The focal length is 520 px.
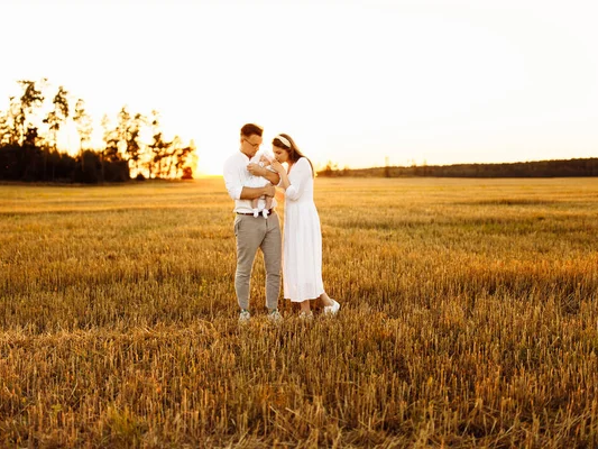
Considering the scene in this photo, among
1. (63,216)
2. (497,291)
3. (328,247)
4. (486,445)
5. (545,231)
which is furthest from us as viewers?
(63,216)

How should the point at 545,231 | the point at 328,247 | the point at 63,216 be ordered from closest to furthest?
the point at 328,247
the point at 545,231
the point at 63,216

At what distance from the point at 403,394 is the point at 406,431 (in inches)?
19.1

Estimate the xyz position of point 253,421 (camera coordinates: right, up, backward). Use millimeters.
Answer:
(-366, -1564, -4105)

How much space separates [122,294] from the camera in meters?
8.46

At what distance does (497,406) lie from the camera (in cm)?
427

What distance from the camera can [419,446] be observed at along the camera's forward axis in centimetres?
366

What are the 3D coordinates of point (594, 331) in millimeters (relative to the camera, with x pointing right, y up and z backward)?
(3360, -1221, -5989)

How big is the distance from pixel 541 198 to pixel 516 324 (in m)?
35.2

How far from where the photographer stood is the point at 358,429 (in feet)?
12.9

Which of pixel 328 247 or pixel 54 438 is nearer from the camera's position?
pixel 54 438

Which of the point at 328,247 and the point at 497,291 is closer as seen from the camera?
the point at 497,291

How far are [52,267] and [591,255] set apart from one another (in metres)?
11.8

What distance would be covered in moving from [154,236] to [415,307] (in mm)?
10894

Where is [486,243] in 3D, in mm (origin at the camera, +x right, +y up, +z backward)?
(5387, -533, -15046)

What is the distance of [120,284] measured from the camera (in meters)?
9.20

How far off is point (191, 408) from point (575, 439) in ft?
9.58

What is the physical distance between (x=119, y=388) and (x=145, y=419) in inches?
28.8

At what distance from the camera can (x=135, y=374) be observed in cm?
485

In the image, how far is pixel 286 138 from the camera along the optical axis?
6401mm

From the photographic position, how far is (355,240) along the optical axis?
15014 mm

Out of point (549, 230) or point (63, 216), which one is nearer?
point (549, 230)

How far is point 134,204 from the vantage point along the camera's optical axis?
35.8 meters
